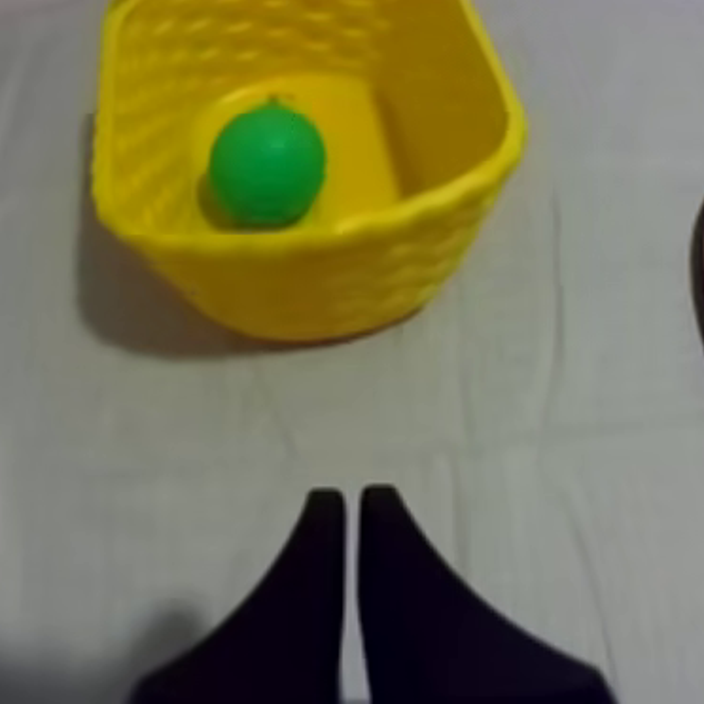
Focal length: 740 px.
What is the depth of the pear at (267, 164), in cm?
40.5
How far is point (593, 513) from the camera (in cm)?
33.5
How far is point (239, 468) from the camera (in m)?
0.35
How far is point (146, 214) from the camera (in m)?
0.37
